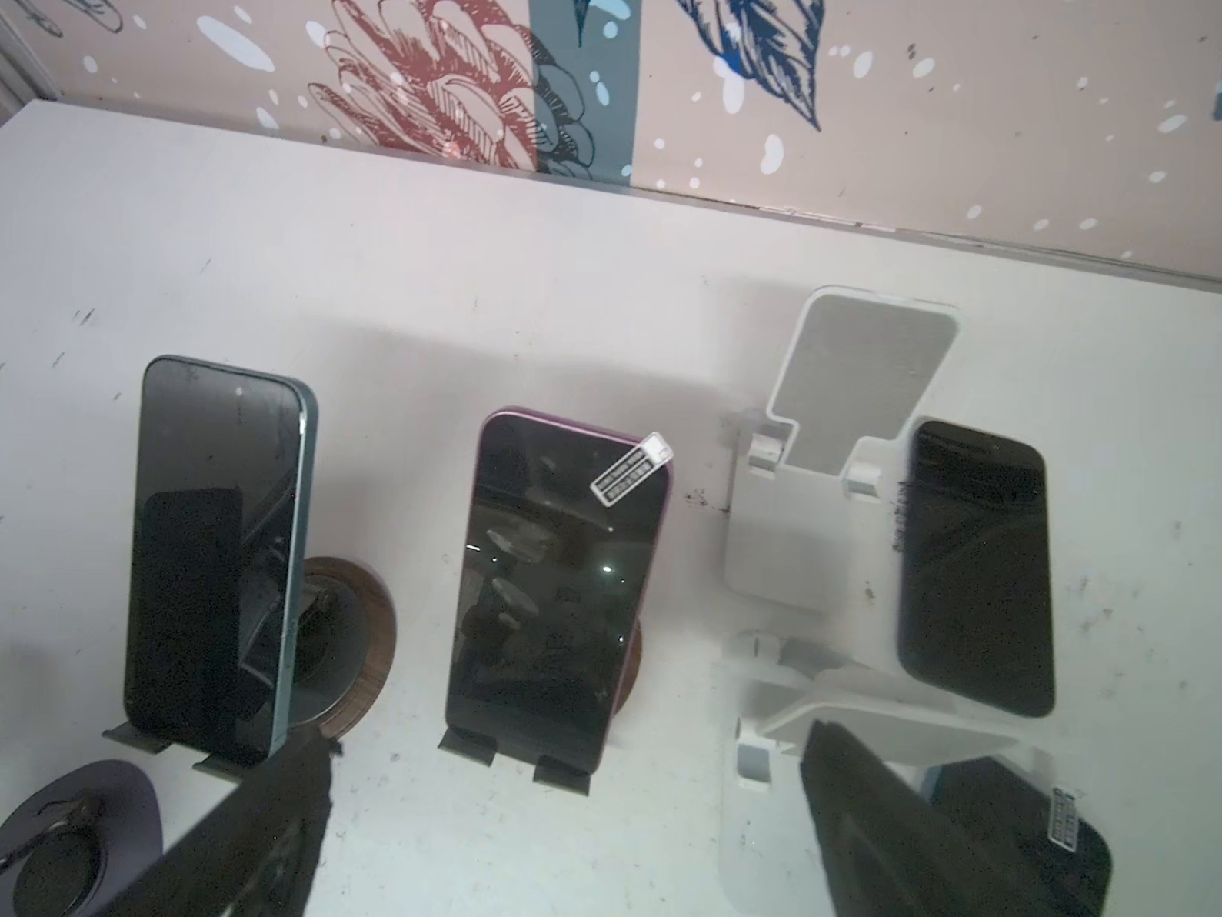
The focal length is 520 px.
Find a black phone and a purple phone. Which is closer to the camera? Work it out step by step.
Black phone: pixel (977, 575), depth ≈ 28.3 cm
Purple phone: pixel (557, 555), depth ≈ 19.4 cm
Comparison: 19.4 < 28.3
Closer to the camera: purple phone
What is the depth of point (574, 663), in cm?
20.7
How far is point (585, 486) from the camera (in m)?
0.18
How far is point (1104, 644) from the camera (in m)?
0.27
